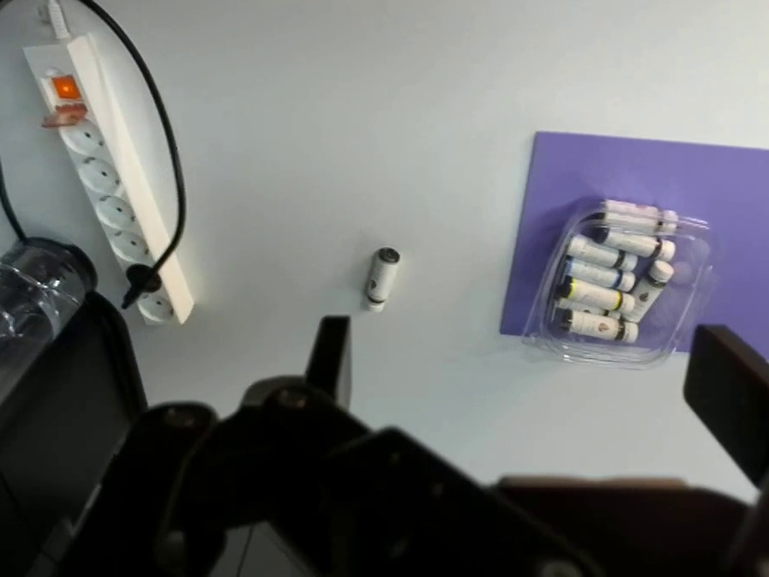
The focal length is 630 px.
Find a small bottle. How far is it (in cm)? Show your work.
Pixel: (651, 284)
Edges: (627, 319), (666, 262)
Size in the image = √((666 - 627)² + (319 - 262)²) = 69 px
Real size ≈ 7.4 cm
Depth = focal length · real size / size in the image = 630 · 7.4 / 69 = 67.6 cm
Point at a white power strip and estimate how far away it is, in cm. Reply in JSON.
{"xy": [63, 63], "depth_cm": 56.5}
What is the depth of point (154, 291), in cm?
71.5
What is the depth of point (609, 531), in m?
0.087
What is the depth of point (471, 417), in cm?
85.2
